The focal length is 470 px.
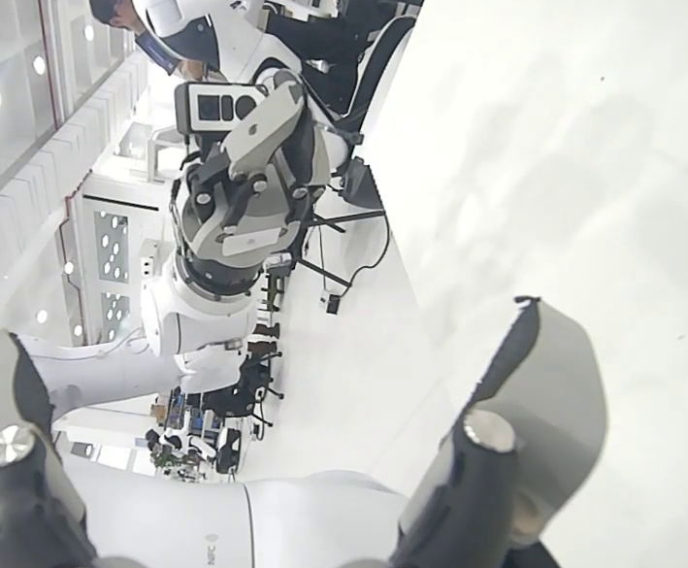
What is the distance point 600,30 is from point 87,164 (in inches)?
239.71

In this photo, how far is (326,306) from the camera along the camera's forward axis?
10.672 feet

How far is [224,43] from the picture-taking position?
4.803 feet

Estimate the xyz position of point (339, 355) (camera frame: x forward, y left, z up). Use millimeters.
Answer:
(2890, 40, -466)

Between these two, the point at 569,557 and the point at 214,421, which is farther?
the point at 214,421

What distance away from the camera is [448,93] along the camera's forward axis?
0.425m

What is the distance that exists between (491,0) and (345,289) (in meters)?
2.717

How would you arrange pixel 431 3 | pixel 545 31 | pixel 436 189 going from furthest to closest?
pixel 431 3 > pixel 436 189 > pixel 545 31

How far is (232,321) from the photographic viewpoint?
0.362m

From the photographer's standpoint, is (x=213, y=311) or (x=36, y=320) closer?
(x=213, y=311)

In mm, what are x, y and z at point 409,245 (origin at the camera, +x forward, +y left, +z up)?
(436, -59, 36)

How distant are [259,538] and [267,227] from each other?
0.313 meters

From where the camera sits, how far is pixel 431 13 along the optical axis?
49.2 cm

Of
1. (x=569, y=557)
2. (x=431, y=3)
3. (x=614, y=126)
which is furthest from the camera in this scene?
(x=431, y=3)

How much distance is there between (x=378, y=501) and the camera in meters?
0.471

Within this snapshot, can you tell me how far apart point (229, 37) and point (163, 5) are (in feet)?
0.750

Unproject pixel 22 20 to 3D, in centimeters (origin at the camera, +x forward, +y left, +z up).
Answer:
(413.4, 335.4, 279.0)

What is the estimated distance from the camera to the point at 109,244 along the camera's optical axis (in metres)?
5.325

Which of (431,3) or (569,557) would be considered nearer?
(569,557)

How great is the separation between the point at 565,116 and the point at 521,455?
253 mm

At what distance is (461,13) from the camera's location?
1.410 ft

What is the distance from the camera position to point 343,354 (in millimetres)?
2831

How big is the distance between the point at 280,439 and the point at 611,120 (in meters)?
3.932
